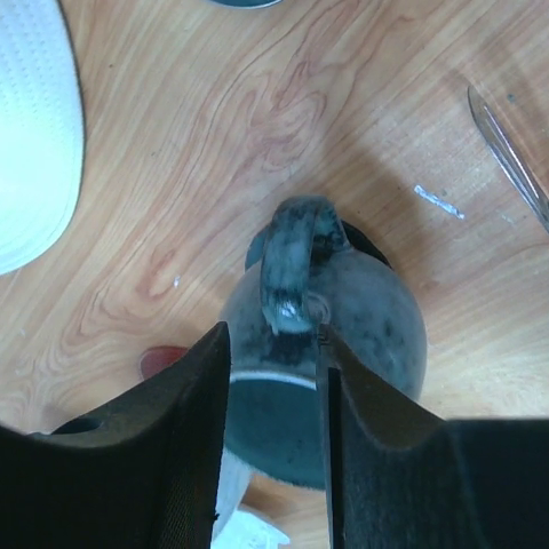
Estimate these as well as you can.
[request] how far sideways is the handle at (304, 235) from the tool tip
Use cm.
[reply] 0.9 cm to the right
[request] How far into the scene is the handle at (304, 235), counting from the camera in cm?
[reply] approximately 16.4 cm
